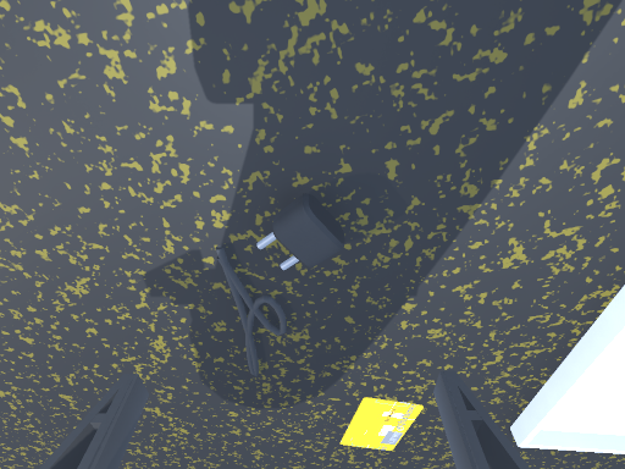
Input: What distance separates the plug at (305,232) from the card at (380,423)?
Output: 23 cm.
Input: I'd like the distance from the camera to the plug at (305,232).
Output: 17 cm.
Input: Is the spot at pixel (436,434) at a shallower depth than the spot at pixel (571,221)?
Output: No.
